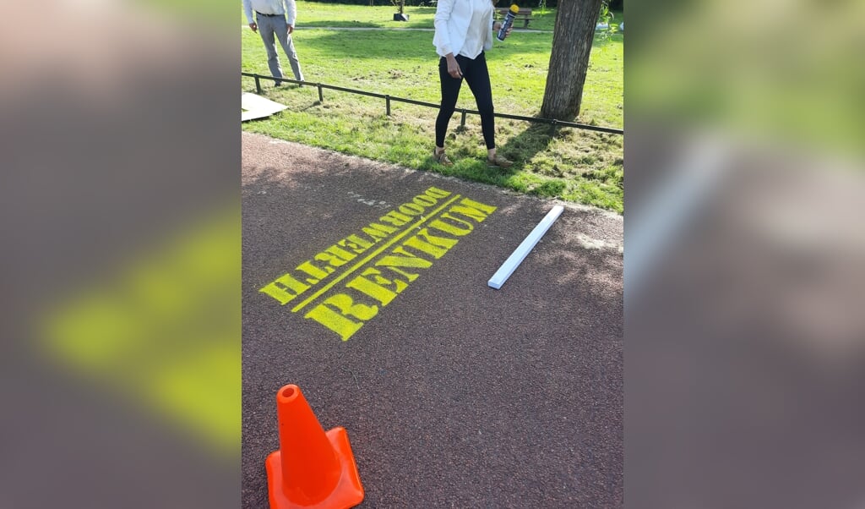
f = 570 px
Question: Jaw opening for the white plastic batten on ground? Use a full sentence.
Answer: The estimated width of the white plastic batten on ground is 0.08 m.

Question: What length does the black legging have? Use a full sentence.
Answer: The object referred to as the black legging is roughly 0.83 m long.

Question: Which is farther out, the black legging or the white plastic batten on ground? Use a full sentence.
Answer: Of the black legging and the white plastic batten on ground, the camera is farther from the black legging.

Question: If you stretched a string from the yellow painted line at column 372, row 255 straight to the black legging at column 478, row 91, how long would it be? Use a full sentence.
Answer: Between the yellow painted line at column 372, row 255 and the black legging at column 478, row 91, the distance is 1.85 m.

